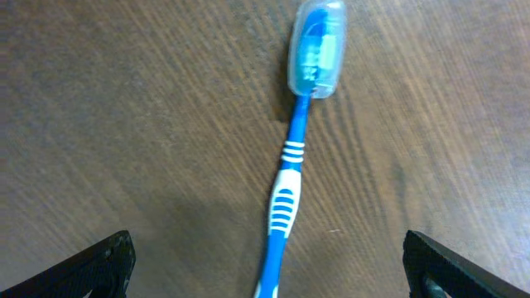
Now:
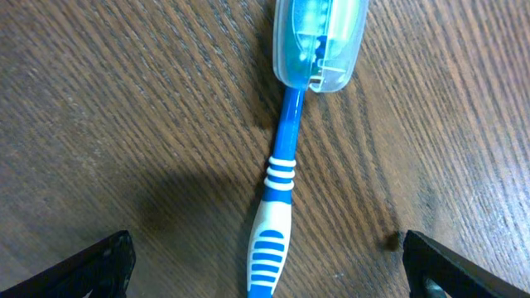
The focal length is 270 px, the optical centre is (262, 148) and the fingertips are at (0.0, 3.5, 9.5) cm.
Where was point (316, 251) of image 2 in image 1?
[318, 211]
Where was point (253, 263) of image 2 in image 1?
[273, 213]
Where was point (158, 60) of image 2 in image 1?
[216, 78]
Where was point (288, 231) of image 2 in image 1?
[298, 190]
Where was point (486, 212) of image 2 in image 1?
[443, 185]
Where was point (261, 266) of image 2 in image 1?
[278, 215]
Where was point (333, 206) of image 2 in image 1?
[330, 177]
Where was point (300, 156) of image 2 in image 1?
[307, 141]
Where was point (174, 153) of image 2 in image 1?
[223, 138]
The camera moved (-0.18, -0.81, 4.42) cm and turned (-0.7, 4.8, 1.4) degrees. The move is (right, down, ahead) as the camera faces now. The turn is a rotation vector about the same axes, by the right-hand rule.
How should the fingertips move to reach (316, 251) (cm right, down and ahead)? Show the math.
Same point in image 1: (318, 211)
Lens distortion: small
With the camera's turn undone = (318, 211) rotated by (0.7, -4.8, -1.4) degrees = (296, 206)
Parallax in y = 206 − 251 = -45 px
Pixels from centre = 206 − 148 = 58 px
Depth = (focal length × move down − pixels from centre × move ahead) / parallax = (270 × (-0.81) − 58 × 4.42) / (-45) = (-218.7 − 256.36) / (-45) = -475.06 / (-45) = 10.6 cm
Right of the camera = (x − centre x) × depth / focal length = (316 − 262) × 10.6 / 270 = 2.1 cm
Down from the camera = (y − centre y) × depth / focal length = (251 − 148) × 10.6 / 270 = 4.0 cm
From the fingertips = (right, down, depth) − fingertips = (2.1, 4.0, 10.6) − (0.0, 3.5, 9.5) = (2.1, 0.5, 1.1) cm
Is that point where the fingertips would close? maybe
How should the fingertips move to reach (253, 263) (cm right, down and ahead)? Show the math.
Same point in image 1: (273, 213)
Lens distortion: small
With the camera's turn undone = (273, 213) rotated by (0.7, -4.8, -1.4) degrees = (252, 209)
Parallax in y = 209 − 263 = -54 px
Pixels from centre = 209 − 148 = 61 px
Depth = (focal length × move down − pixels from centre × move ahead) / parallax = (270 × (-0.81) − 61 × 4.42) / (-54) = (-218.7 − 269.62) / (-54) = -488.32 / (-54) = 9.0 cm
Right of the camera = (x − centre x) × depth / focal length = (253 − 262) × 9.0 / 270 = -0.3 cm
Down from the camera = (y − centre y) × depth / focal length = (263 − 148) × 9.0 / 270 = 3.8 cm
From the fingertips = (right, down, depth) − fingertips = (-0.3, 3.8, 9.0) − (0.0, 3.5, 9.5) = (-0.3, 0.3, -0.5) cm
Is that point where the fingertips would close? yes
